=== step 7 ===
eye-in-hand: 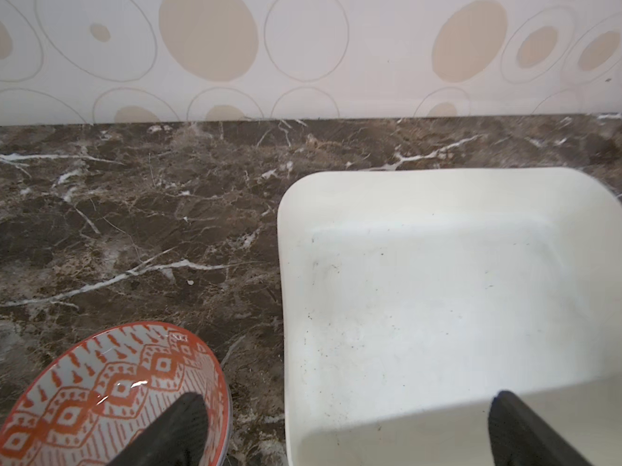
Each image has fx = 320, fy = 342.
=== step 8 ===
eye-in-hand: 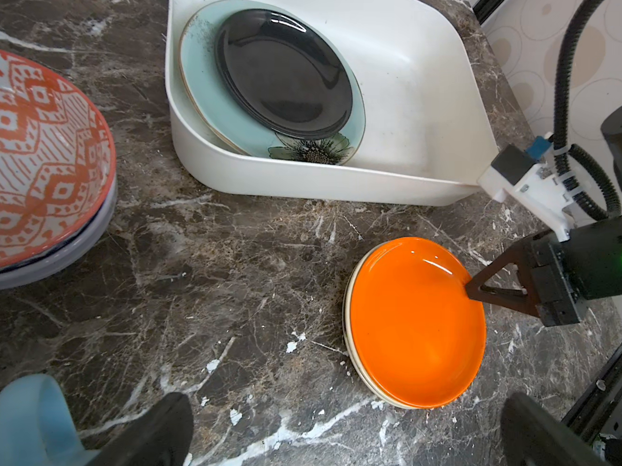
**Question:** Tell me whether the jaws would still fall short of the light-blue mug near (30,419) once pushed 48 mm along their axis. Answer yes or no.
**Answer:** No.

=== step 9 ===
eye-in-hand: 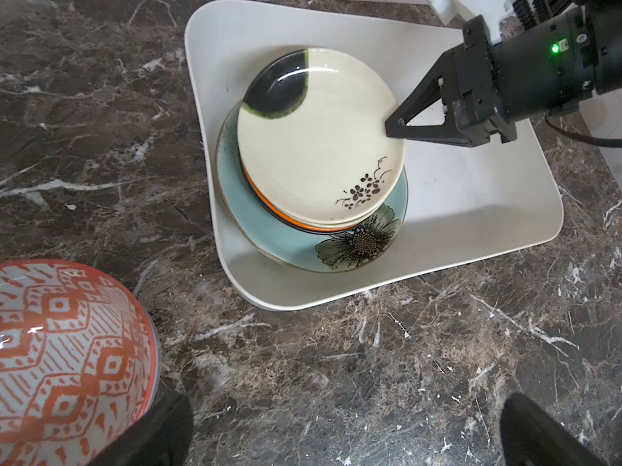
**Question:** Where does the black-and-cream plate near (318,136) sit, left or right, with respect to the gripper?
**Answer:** Left.

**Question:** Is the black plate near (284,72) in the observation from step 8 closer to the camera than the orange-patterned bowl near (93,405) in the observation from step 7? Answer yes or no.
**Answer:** No.

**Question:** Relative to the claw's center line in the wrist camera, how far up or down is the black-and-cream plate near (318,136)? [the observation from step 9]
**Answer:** Up by 27 mm.

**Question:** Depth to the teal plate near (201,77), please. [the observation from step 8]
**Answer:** 285 mm.

